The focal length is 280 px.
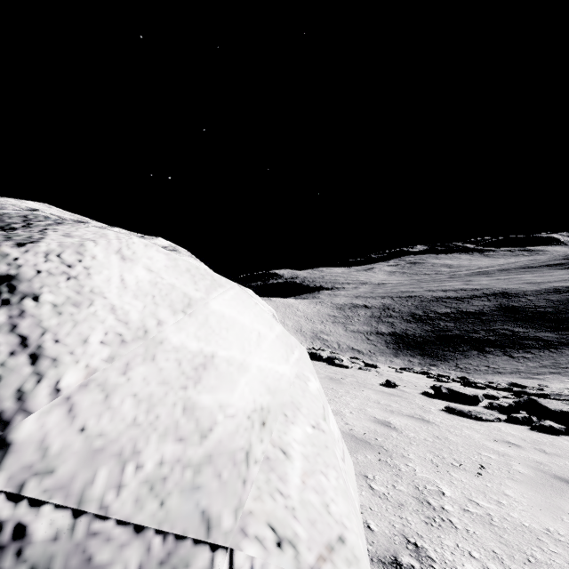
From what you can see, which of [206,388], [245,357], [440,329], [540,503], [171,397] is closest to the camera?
[171,397]

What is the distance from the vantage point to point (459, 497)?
9.43 feet

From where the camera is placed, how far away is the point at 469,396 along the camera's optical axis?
7906 mm

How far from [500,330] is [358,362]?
6508cm

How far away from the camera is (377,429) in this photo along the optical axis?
4.60 metres

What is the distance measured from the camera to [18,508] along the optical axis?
736 mm

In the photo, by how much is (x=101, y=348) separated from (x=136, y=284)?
0.45 meters

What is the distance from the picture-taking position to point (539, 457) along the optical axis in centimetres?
431

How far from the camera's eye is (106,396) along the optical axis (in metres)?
1.01

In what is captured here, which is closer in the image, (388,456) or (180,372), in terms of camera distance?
(180,372)

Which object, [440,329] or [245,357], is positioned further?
[440,329]

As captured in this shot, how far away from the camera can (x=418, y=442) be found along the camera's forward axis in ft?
14.1

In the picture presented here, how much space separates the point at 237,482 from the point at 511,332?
7720 centimetres

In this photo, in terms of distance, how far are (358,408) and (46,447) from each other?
5.75 metres

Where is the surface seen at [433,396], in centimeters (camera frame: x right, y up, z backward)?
(445, -334, -851)

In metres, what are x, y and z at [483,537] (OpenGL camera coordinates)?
(1.61, -2.05, -2.31)

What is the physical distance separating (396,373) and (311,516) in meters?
14.8

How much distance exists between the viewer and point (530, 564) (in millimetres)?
2084

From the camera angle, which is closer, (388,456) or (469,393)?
(388,456)

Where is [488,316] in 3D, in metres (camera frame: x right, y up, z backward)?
(52.27, -8.08, -72.88)

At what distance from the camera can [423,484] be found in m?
3.05

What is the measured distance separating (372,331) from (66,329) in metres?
81.8

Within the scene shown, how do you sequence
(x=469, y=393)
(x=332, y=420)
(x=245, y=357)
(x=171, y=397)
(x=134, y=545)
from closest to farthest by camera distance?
(x=134, y=545), (x=171, y=397), (x=245, y=357), (x=332, y=420), (x=469, y=393)
